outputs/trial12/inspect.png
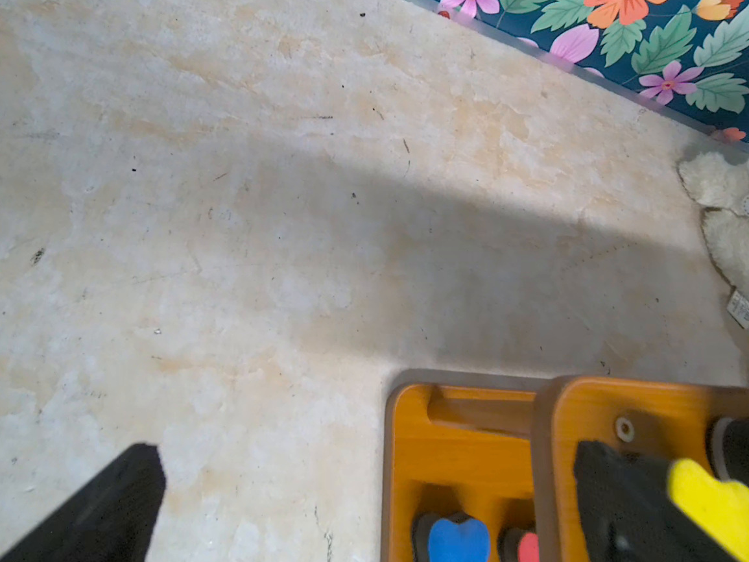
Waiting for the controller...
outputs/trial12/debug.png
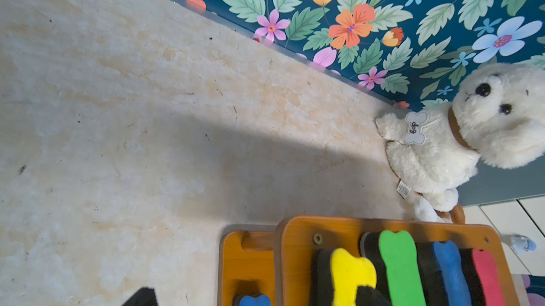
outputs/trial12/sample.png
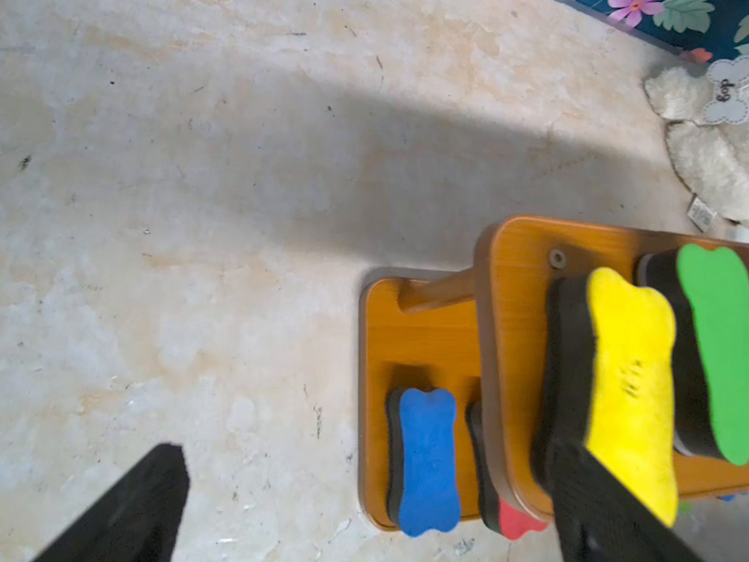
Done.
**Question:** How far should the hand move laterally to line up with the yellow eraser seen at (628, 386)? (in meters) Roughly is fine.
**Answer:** right 0.08 m

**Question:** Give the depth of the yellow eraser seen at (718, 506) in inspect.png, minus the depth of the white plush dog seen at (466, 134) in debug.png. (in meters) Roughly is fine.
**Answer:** -0.23 m

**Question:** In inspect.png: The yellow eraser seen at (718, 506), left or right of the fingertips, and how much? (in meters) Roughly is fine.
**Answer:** right 0.10 m

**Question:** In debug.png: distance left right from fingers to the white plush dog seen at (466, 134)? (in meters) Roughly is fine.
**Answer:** right 0.31 m

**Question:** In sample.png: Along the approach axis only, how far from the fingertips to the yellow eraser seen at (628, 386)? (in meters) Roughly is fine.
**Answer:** 0.04 m

